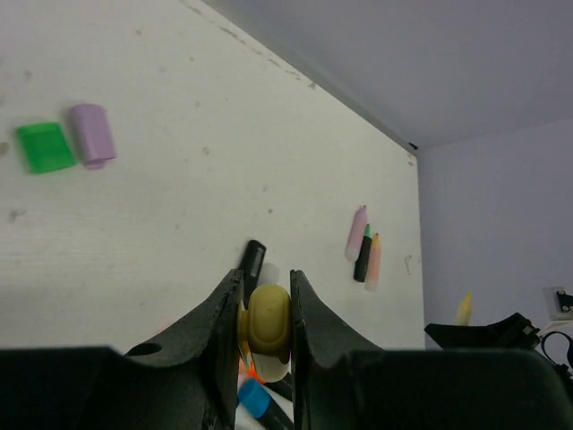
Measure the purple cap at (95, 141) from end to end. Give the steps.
Physical size ≈ 4.6 cm
Edges: (86, 104), (102, 167)
Size in the image = √((102 - 86)² + (167 - 104)²) = 65 px
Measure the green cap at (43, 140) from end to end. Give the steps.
Physical size ≈ 3.1 cm
Edges: (37, 124), (55, 170)
Size in the image = √((55 - 37)² + (170 - 124)²) = 49 px
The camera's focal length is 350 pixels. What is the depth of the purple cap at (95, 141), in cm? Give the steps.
Distance from the camera = focal length × physical size / size in the image = 350 × 4.6 / 65 = 24.8 cm
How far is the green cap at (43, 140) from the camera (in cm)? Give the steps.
Distance from the camera = focal length × physical size / size in the image = 350 × 3.1 / 49 = 22.1 cm
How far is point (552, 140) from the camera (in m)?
0.73
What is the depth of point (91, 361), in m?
0.04
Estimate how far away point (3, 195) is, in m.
0.22
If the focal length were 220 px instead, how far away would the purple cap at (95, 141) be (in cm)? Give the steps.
Distance from the camera = focal length × physical size / size in the image = 220 × 4.6 / 65 = 15.6 cm
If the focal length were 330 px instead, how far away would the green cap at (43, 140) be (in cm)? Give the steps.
Distance from the camera = focal length × physical size / size in the image = 330 × 3.1 / 49 = 20.9 cm
